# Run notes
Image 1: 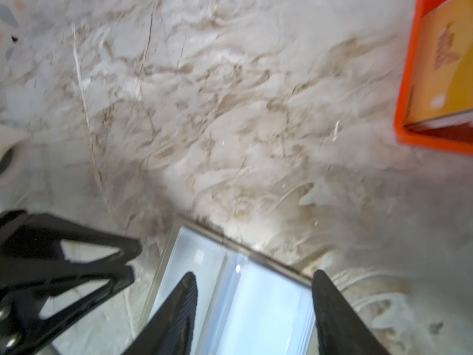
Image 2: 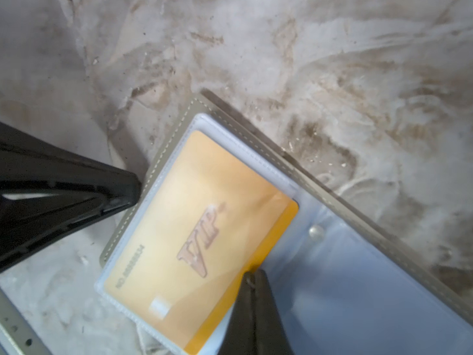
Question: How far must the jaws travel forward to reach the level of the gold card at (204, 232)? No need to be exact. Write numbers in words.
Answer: One centimetre.

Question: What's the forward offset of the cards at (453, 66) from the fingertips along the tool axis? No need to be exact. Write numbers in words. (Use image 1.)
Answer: Nine centimetres.

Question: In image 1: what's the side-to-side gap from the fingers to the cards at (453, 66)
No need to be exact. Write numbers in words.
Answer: Thirteen centimetres right.

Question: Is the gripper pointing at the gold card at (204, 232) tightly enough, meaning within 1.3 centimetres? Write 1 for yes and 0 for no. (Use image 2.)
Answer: 0

